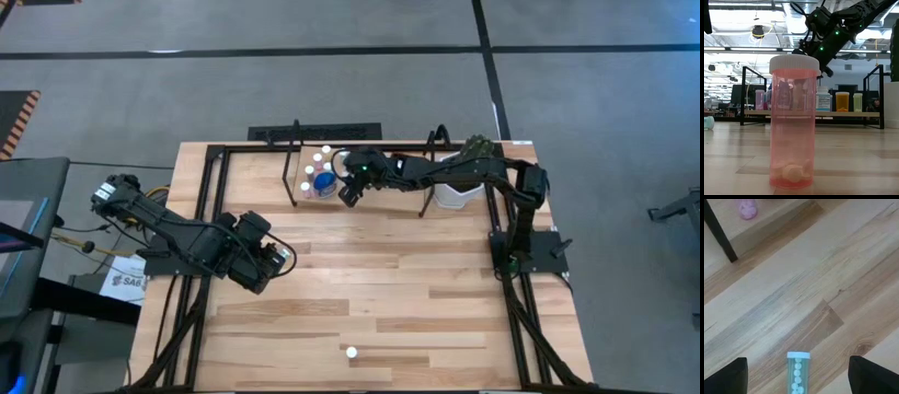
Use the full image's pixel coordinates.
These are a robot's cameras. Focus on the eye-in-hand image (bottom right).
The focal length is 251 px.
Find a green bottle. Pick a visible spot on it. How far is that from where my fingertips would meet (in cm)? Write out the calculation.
Where the fingertips would meet: pixel (798, 368), depth ≈ 11.0 cm
Green bottle: pixel (797, 379), depth ≈ 28.4 cm
Ahead = object depth − fingertip depth = 28.4 − 11.0 = 17.4 cm
Right of the fingertips ≈ 1.6 cm
Down from the fingertips ≈ 4.3 cm
Distance = √(ahead² + right² + down²) = √(17.4² + 1.6² + 4.3²) = 18.0 cm
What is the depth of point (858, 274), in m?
0.322
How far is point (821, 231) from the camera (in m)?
0.341
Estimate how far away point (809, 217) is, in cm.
34.7
